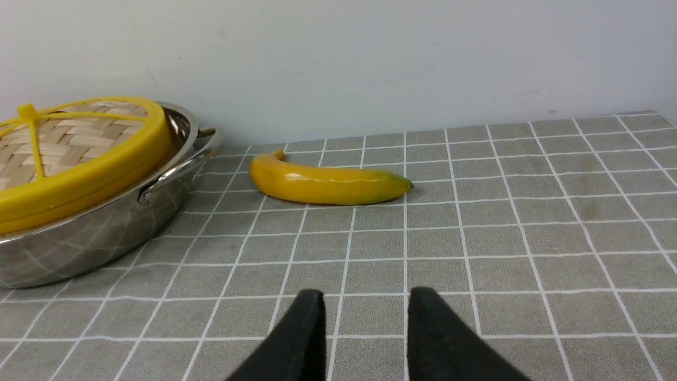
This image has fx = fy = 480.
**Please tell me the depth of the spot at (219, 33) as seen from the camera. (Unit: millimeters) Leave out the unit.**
554

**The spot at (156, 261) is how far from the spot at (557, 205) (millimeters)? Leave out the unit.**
366

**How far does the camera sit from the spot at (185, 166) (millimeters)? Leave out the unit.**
417

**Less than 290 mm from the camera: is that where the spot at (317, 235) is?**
no

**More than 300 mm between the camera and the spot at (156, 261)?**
yes

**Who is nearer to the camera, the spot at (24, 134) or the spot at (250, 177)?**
spot at (24, 134)

